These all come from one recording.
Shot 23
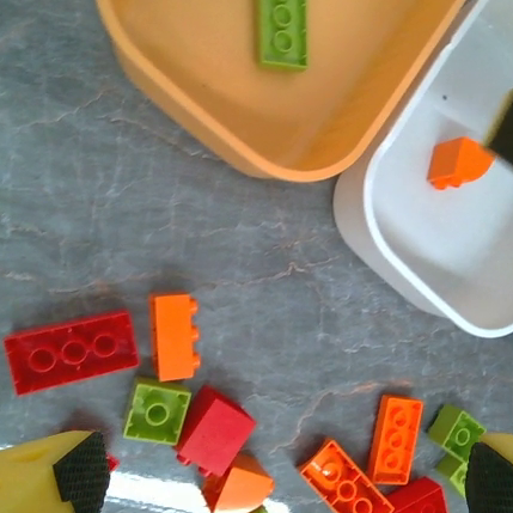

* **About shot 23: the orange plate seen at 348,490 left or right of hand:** right
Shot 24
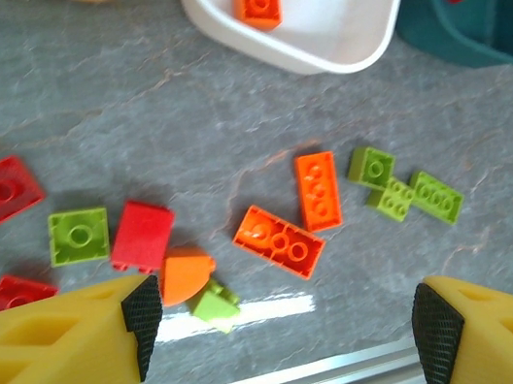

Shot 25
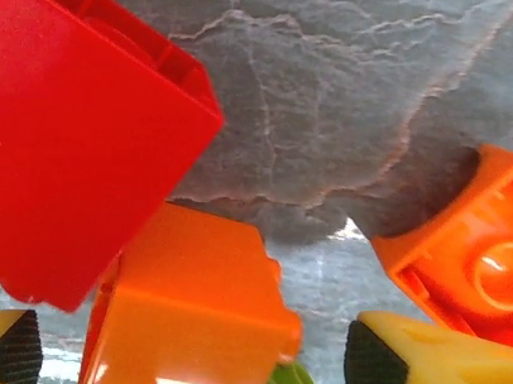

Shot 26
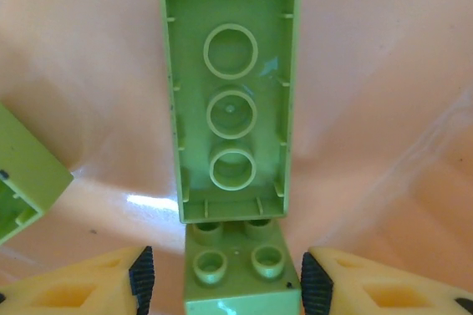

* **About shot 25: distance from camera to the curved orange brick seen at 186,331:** 0.08 metres
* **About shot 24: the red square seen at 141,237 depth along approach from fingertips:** 0.12 metres
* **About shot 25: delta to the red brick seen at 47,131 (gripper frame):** 0.02 metres to the left; 0.05 metres up; 0.01 metres back
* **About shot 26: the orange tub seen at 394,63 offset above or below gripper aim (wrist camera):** 0.05 metres up
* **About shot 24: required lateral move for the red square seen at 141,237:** left
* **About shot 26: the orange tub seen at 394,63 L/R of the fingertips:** right
